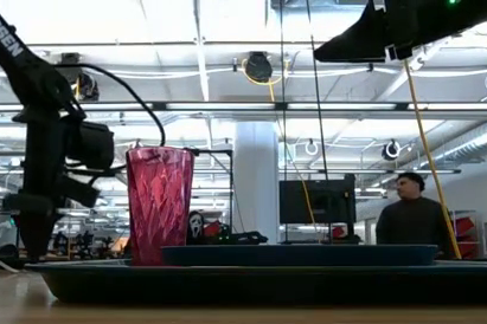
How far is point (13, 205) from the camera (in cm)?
49.6
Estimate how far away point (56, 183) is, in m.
0.565
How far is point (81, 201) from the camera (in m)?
0.577
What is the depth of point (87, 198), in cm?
57.8
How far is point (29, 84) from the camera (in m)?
0.553
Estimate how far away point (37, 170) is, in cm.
56.0
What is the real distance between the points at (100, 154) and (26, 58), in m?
0.168
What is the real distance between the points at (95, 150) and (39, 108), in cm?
9.9
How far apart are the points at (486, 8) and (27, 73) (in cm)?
55.2
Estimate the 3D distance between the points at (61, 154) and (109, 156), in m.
0.084
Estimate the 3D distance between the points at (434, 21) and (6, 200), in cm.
52.6
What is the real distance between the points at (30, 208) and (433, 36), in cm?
50.6
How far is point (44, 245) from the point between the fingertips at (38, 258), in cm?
2.7
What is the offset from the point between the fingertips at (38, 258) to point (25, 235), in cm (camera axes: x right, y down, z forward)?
-0.2, -3.7, -3.7
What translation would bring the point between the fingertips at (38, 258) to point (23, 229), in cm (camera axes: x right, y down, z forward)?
-0.3, -4.5, -4.0
